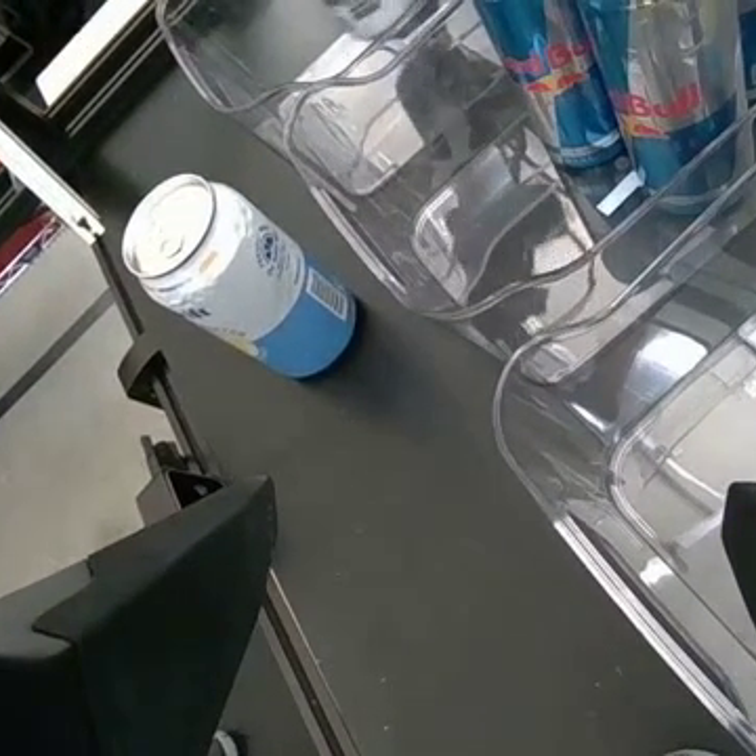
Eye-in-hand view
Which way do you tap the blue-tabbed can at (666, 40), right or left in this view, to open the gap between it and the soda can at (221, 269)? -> Right
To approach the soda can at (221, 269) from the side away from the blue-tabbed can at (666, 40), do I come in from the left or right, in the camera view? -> Left
